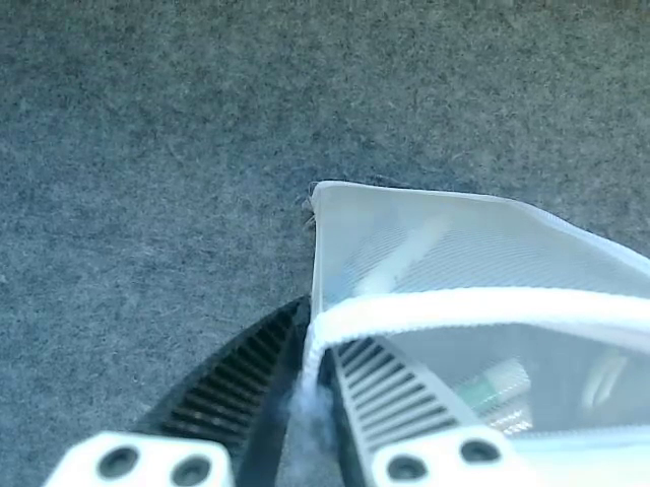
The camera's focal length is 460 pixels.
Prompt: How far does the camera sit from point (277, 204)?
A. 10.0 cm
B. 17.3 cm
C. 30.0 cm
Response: C.

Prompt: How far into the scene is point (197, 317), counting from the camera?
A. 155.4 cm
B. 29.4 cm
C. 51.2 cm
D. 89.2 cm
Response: B.

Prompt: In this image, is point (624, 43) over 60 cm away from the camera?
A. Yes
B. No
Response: B.

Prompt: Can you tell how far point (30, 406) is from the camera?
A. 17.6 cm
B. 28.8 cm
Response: B.

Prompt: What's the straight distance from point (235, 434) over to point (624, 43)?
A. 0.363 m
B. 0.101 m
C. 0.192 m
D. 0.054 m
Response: A.

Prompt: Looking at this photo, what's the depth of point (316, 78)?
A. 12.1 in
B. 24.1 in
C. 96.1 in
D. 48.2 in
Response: A.

